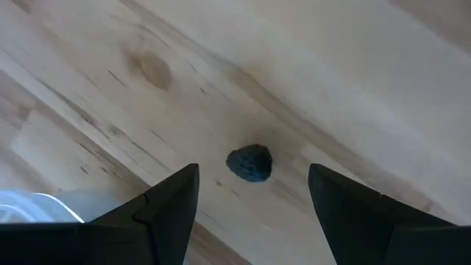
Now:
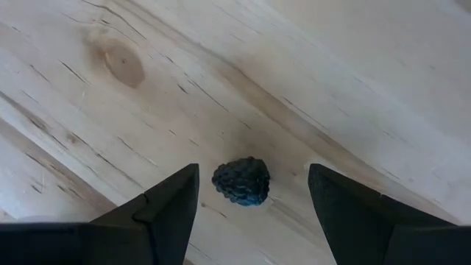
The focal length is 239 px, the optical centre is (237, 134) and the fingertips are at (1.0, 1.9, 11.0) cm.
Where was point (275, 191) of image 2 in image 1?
[276, 172]
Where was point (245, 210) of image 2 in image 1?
[252, 186]
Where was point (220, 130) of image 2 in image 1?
[232, 123]
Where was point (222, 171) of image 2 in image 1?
[234, 156]
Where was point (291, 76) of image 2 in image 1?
[288, 80]
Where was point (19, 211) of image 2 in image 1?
[71, 188]
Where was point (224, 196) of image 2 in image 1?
[236, 175]
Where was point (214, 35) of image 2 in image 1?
[226, 47]
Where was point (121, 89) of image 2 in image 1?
[152, 90]
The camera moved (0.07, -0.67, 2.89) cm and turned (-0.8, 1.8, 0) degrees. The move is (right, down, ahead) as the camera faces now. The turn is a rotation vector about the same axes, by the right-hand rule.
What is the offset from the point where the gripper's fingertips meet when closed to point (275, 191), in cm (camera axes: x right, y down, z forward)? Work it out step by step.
In image 1: (276, 172)
Lens distortion: small
Without the rotation = (276, 172) rotated by (0.8, -1.8, 0) degrees = (268, 168)
Shift in y = 168 - 191 = -23 px
Pixels from centre = 168 - 134 = 34 px
Depth = (focal length * move down - pixels from centre * move ahead) / shift = (239 * (-0.67) - 34 * 2.89) / (-23) = (-160.13 - 98.26) / (-23) = -258.39 / (-23) = 11.2 cm
Right of the camera = (x - centre x) * depth / focal length = (275 - 237) * 11.2 / 239 = 1.8 cm
Down from the camera = (y - centre y) * depth / focal length = (191 - 134) * 11.2 / 239 = 2.7 cm
Offset = (right, down, depth) - fingertips = (1.8, 2.7, 11.2) - (1.0, 1.9, 11.0) = (0.8, 0.8, 0.2) cm
Between the fingers? yes
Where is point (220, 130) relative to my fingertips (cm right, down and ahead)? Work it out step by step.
In image 1: (232, 123)
Lens distortion: small
Without the rotation = (232, 123) rotated by (0.8, -1.8, 0) degrees = (224, 120)
Shift in y = 120 - 130 = -10 px
Pixels from centre = 120 - 134 = -14 px
Depth = (focal length * move down - pixels from centre * move ahead) / shift = (239 * (-0.67) - (-14) * 2.89) / (-10) = (-160.13 - (-40.46)) / (-10) = -119.67 / (-10) = 12.0 cm
Right of the camera = (x - centre x) * depth / focal length = (220 - 237) * 12.0 / 239 = -0.9 cm
Down from the camera = (y - centre y) * depth / focal length = (130 - 134) * 12.0 / 239 = -0.2 cm
Offset = (right, down, depth) - fingertips = (-0.9, -0.2, 12.0) - (1.0, 1.9, 11.0) = (-1.9, -2.1, 1.0) cm
Between the fingers? no
